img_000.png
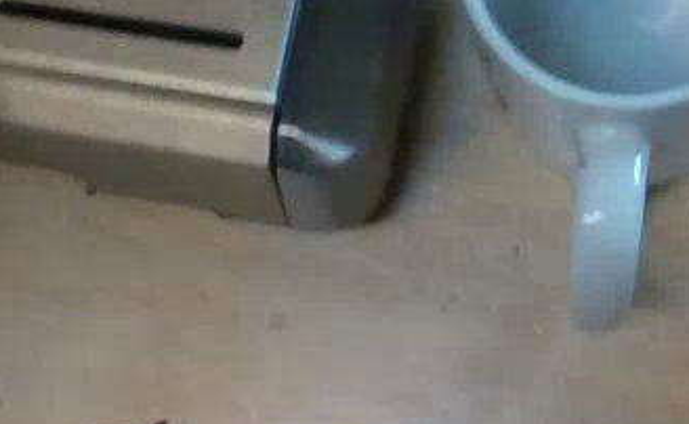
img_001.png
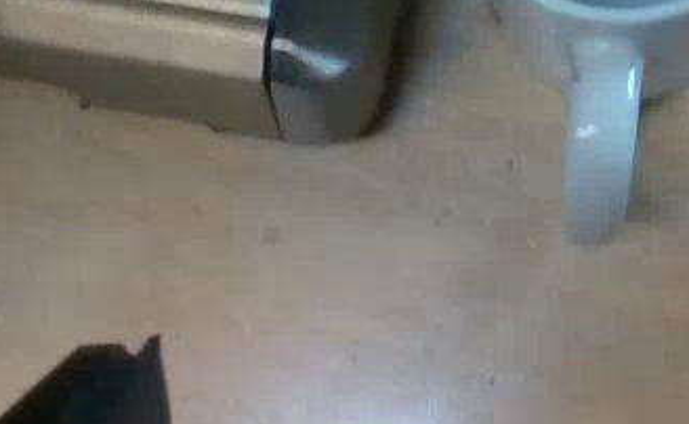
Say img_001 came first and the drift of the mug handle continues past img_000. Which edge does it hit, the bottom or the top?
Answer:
the bottom
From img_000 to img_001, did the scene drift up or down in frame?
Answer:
up
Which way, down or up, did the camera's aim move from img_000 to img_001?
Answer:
down
